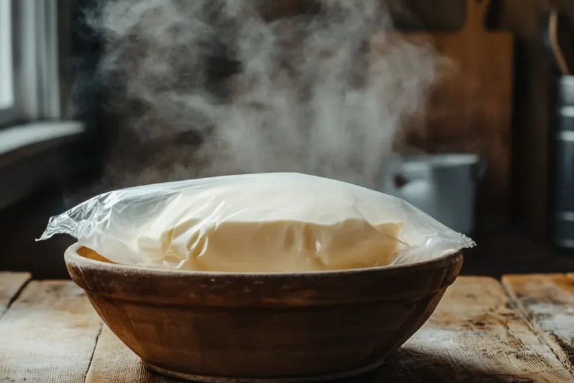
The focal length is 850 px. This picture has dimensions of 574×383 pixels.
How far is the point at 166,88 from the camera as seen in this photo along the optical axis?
266 cm

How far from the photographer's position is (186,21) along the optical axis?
2.68 meters

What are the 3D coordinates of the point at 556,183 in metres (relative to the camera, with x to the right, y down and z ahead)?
(0.70, -0.02, 2.22)

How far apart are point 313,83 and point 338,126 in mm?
159

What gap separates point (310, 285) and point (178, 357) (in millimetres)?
127

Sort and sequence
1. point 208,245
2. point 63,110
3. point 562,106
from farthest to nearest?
1. point 63,110
2. point 562,106
3. point 208,245

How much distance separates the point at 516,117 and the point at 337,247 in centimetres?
218

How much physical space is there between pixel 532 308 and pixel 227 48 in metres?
1.88

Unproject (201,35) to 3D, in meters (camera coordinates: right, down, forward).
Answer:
(-0.27, -0.48, 2.63)

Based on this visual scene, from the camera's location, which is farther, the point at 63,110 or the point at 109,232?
the point at 63,110

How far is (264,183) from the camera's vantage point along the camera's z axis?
27.6 inches

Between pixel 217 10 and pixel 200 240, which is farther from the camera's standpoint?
pixel 217 10

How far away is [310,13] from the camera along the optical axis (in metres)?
2.66

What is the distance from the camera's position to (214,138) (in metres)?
2.63

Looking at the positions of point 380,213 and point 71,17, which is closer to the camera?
point 380,213

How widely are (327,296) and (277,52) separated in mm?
2127

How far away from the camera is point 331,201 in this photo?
68 centimetres

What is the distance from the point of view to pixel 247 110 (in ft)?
8.61

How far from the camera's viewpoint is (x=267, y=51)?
269 cm

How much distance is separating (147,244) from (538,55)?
87.7 inches

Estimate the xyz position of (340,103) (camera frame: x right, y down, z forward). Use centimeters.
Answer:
(17, -27, 264)

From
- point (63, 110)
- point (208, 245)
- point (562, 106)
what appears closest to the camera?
point (208, 245)

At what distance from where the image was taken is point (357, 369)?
673 mm
